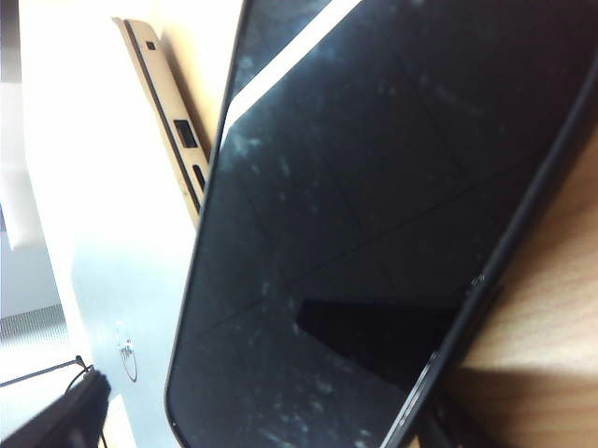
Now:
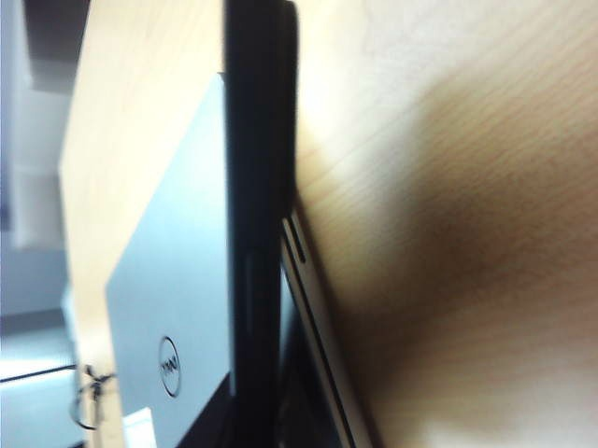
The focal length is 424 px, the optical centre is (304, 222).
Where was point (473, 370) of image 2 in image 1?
hidden
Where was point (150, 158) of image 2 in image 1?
[85, 135]
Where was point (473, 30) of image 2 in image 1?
out of view
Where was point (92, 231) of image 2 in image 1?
[57, 221]
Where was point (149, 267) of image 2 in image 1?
[94, 251]
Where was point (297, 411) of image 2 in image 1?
on the gripper
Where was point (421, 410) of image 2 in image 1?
hidden
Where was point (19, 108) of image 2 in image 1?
out of view
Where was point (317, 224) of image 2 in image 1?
hidden
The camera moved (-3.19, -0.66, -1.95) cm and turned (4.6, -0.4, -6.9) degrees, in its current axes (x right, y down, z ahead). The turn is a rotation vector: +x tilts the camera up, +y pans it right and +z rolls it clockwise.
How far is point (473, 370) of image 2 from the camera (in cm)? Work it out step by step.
In image 1: hidden, so can't triangulate
Estimated depth ≈ 12.8 cm
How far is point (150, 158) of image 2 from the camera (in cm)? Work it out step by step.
In image 1: (85, 135)
Lens distortion: small
With the camera's turn undone = (85, 135) rotated by (-4.6, 0.4, 6.9) degrees = (102, 145)
Disparity in x = 102 - 150 = -48 px
Pixels from centre = 102 - 304 = -202 px
Depth = (focal length · move right - pixels from centre · move ahead) / disparity = (424 · (-3.19) - (-202) · (-1.95)) / (-48) = (-1352.56 - 393.9) / (-48) = -1746.46 / (-48) = 36.4 cm
